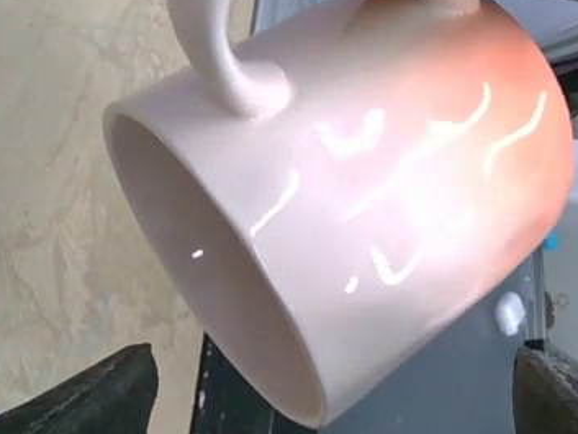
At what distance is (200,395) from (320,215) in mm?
332

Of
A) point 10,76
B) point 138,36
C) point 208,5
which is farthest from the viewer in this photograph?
point 138,36

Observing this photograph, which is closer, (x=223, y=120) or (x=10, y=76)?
(x=223, y=120)

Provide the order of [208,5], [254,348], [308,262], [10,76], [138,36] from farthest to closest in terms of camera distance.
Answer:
[138,36]
[10,76]
[254,348]
[308,262]
[208,5]

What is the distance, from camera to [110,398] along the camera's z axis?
12.4 centimetres

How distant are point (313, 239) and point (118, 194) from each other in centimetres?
31.4

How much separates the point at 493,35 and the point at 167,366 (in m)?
0.324

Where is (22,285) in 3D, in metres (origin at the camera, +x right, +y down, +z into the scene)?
(-0.133, 0.035, 0.370)

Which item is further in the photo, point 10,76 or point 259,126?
point 10,76

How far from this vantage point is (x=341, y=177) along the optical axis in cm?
13.7

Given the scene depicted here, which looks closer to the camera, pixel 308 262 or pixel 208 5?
pixel 208 5

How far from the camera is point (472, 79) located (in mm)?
151

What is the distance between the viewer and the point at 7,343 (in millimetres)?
358

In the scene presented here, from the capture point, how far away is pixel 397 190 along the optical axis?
0.465 feet

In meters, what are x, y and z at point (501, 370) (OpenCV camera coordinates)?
(0.244, 0.176, 0.775)

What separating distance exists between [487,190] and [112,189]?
312 mm

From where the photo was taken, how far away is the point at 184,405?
43.2 cm

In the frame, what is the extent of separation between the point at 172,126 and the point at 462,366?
62.7cm

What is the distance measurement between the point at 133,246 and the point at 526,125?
1.028 feet

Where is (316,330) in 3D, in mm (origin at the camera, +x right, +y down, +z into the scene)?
(6, 22, 135)

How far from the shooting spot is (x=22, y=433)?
98 millimetres

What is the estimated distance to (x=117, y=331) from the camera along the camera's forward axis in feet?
1.335

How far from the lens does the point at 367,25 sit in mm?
152
